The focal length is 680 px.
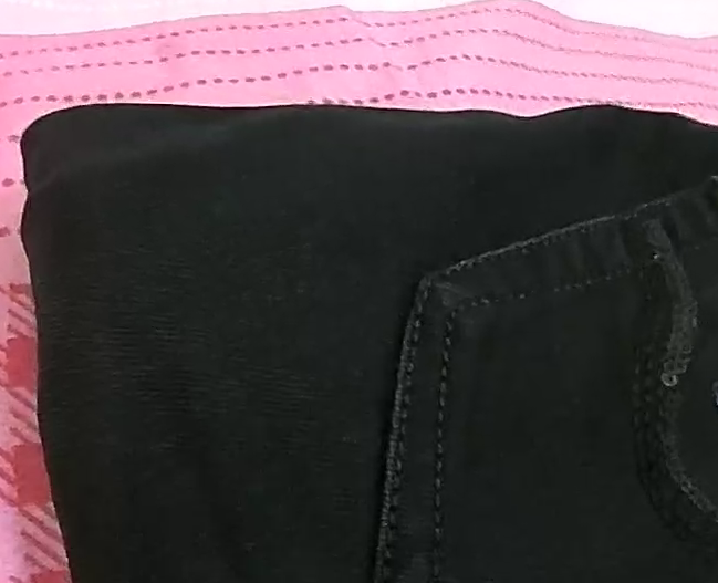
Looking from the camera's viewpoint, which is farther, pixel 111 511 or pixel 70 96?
pixel 70 96

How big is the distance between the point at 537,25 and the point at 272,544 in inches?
10.96

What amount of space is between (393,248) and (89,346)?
0.057 meters

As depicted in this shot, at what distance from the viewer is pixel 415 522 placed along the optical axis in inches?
3.91

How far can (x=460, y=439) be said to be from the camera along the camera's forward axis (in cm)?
10.8

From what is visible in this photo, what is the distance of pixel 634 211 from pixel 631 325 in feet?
0.102

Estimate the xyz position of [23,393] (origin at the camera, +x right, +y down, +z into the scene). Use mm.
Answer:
(-72, 19, 133)

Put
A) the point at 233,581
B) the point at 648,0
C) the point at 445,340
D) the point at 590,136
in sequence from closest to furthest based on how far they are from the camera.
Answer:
the point at 233,581
the point at 445,340
the point at 590,136
the point at 648,0

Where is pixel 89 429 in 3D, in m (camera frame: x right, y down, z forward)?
(-0.044, 0.021, 0.104)

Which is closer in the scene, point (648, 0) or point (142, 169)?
point (142, 169)

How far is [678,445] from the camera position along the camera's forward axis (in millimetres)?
111

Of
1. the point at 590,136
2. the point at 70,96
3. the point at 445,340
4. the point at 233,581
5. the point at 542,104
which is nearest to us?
the point at 233,581

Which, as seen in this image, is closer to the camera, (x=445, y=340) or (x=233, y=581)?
(x=233, y=581)

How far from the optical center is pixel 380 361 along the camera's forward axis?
0.376 feet

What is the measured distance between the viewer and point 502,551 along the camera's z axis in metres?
0.098

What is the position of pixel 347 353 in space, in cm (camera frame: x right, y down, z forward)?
(-0.2, 1.0, 11.5)

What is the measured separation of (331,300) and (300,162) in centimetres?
3.1

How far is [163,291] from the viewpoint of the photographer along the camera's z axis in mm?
116

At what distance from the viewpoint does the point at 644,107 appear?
26.8 centimetres

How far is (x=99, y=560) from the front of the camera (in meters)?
0.093

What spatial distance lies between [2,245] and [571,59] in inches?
9.38

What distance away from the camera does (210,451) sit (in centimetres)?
10.2
